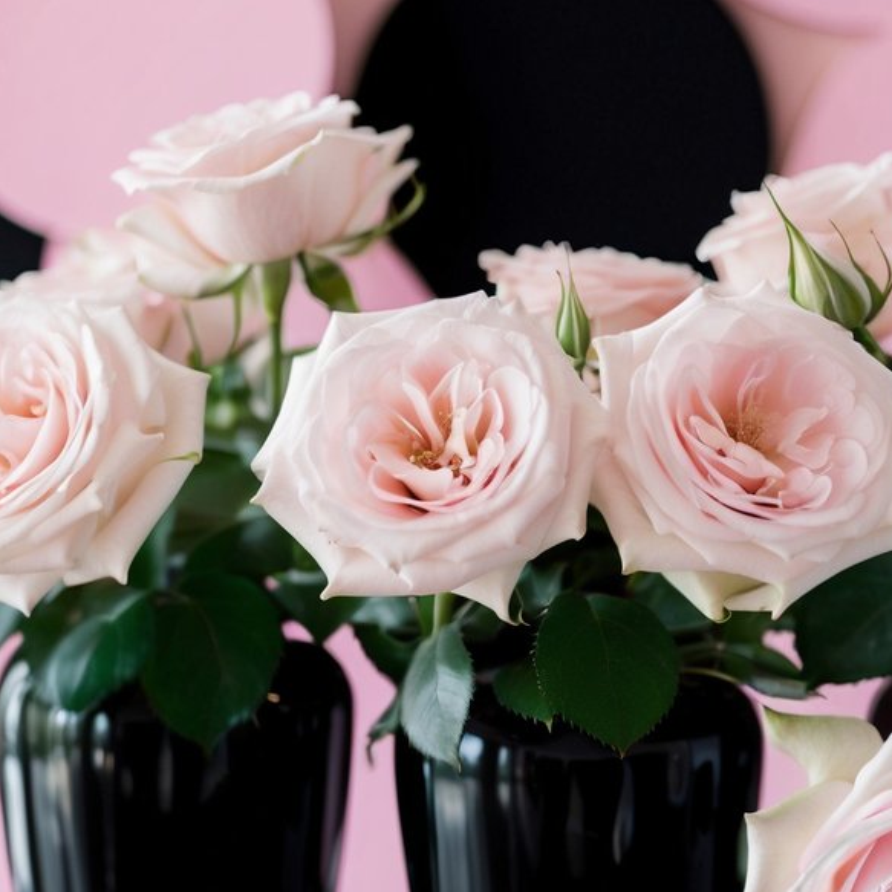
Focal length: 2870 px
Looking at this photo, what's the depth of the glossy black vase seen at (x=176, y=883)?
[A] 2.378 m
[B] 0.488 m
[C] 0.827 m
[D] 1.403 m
C
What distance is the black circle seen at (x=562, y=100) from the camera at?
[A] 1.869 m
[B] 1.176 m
B
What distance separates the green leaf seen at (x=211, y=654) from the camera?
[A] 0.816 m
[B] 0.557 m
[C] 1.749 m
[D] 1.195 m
A
